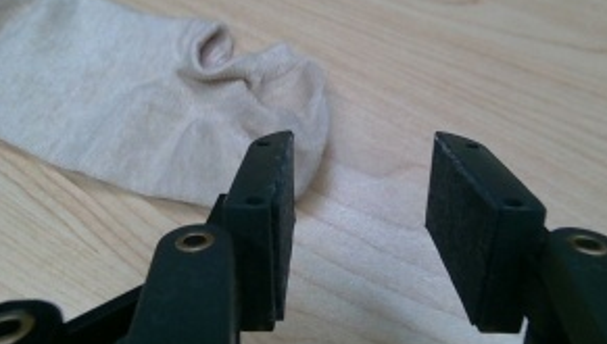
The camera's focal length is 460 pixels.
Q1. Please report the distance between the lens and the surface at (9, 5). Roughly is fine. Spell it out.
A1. twenty-two centimetres

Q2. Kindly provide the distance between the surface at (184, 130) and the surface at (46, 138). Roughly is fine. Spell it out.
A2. five centimetres

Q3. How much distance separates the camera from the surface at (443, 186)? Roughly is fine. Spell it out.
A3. nine centimetres

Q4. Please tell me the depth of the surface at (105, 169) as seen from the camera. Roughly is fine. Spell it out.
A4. seventeen centimetres

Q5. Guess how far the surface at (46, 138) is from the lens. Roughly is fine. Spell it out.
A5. eighteen centimetres

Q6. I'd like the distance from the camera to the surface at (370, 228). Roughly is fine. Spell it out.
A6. fifteen centimetres

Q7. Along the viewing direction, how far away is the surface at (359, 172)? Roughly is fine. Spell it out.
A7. sixteen centimetres

